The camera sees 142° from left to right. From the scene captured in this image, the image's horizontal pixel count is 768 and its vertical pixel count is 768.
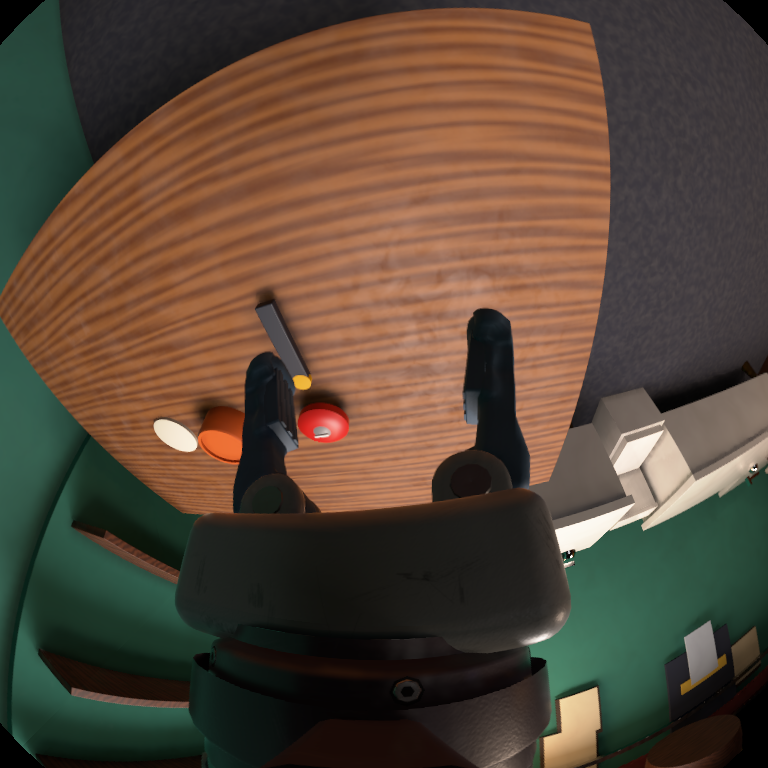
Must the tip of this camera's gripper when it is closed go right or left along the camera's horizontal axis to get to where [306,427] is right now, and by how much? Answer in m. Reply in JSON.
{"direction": "left", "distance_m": 0.119}

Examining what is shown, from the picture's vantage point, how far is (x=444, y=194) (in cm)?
28.7

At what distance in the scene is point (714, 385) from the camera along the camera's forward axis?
62.04 inches

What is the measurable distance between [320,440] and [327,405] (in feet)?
0.225

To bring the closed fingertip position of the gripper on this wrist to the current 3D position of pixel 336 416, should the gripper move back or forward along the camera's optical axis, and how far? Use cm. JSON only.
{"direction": "forward", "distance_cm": 34.5}

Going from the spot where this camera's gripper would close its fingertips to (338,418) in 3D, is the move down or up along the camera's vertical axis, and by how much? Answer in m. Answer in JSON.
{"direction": "down", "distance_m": 0.067}

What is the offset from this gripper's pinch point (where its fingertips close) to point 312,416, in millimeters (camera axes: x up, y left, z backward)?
(-63, 105, -340)

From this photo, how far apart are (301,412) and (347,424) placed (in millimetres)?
75

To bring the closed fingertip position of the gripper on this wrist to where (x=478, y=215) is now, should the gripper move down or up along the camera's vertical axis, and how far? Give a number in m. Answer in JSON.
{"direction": "up", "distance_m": 0.176}

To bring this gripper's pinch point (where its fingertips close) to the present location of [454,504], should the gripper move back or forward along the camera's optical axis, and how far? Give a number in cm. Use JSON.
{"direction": "back", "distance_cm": 7.5}

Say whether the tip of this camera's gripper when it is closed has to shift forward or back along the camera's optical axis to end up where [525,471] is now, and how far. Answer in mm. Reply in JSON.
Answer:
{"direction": "back", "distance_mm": 58}

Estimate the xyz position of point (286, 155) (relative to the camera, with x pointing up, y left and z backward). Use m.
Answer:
(0.240, 0.103, -0.252)

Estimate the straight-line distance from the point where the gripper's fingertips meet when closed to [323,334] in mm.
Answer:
304

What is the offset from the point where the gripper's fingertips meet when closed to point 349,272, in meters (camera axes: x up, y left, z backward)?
(0.120, 0.037, -0.229)

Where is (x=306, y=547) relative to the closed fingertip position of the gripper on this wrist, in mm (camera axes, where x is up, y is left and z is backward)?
(-41, 9, 77)

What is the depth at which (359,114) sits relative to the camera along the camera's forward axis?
226 mm

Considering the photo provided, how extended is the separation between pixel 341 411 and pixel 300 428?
7.5 centimetres

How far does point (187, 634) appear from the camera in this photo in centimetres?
77.1

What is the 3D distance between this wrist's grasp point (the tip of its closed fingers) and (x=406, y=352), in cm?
31.5

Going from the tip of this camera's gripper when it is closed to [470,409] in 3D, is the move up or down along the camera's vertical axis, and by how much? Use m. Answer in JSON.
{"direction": "down", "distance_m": 0.021}
